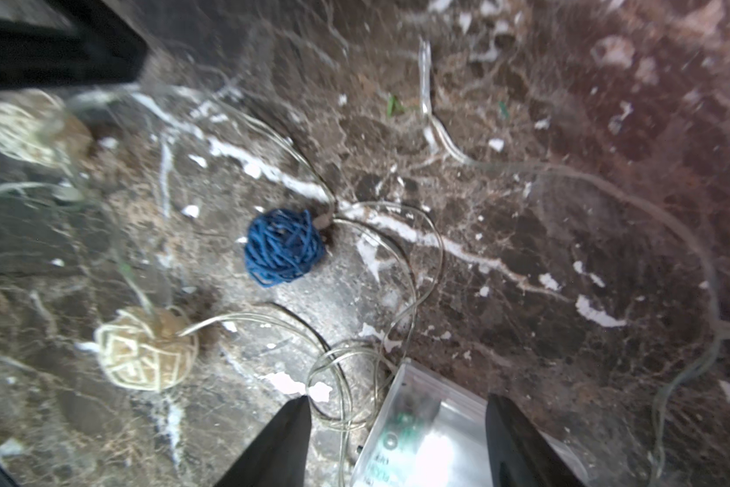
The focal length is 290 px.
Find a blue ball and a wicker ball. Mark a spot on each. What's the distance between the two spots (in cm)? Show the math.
Blue ball: at (283, 249), depth: about 11.2 cm
Wicker ball: at (147, 359), depth: about 11.4 cm
Gap in the image plane: about 6.7 cm
Depth gap = 11.4 - 11.2 = 0.2 cm
Total distance = sqrt(gap in the image plane^2 + depth gap^2) = sqrt(6.7^2 + 0.2^2) = 6.7 cm
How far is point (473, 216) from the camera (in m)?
0.128
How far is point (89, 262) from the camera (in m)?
0.147
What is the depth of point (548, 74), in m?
0.125
